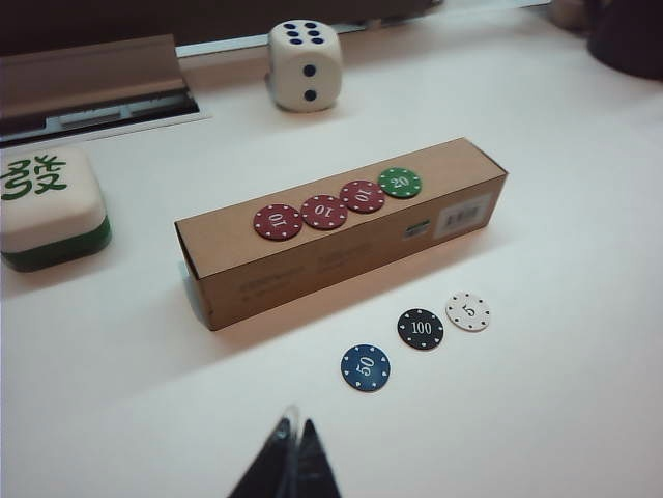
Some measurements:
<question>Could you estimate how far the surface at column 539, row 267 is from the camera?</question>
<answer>Roughly 45.6 cm</answer>
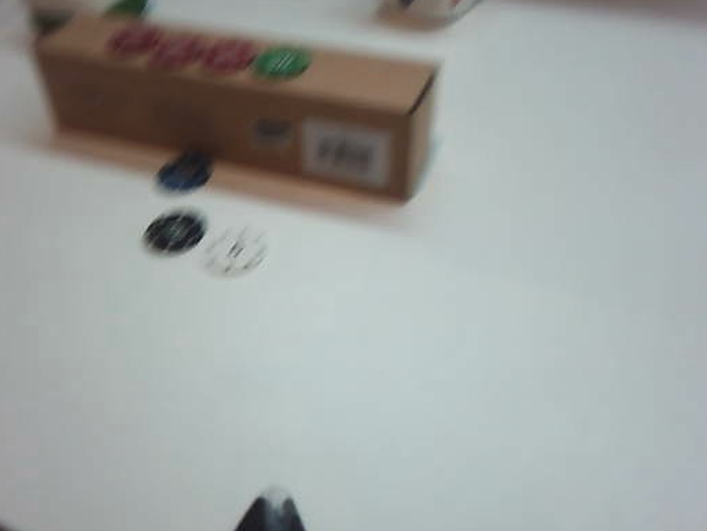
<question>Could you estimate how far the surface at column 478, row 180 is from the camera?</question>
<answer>Roughly 43.3 cm</answer>
